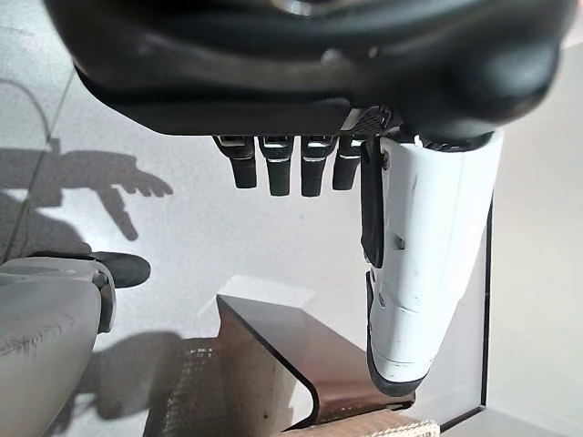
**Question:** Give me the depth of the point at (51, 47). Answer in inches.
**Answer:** Somewhere near 19 inches.

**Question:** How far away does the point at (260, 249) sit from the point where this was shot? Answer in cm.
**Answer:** The depth is 72 centimeters.

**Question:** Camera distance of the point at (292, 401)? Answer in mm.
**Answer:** The camera is 753 millimeters from the point at (292, 401).

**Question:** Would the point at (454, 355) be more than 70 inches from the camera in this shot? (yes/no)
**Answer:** no

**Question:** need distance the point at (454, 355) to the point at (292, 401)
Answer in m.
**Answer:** Roughly 0.99 meters.

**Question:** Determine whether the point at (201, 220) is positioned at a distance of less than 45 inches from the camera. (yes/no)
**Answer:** yes

